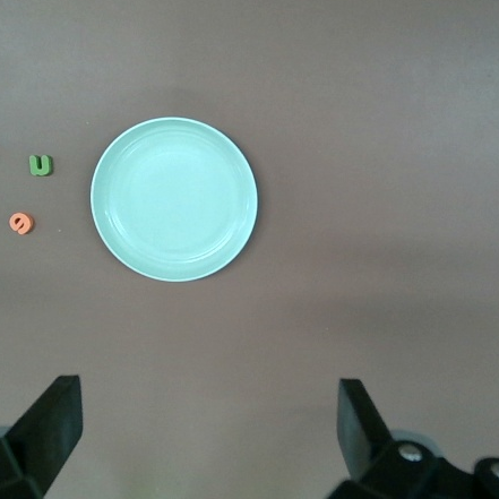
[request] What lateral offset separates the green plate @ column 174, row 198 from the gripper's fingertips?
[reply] About 0.07 m left.
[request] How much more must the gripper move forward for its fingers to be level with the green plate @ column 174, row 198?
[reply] The green plate @ column 174, row 198 is 0.39 m ahead.
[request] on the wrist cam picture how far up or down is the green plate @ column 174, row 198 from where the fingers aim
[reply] A correction of 0.05 m up.
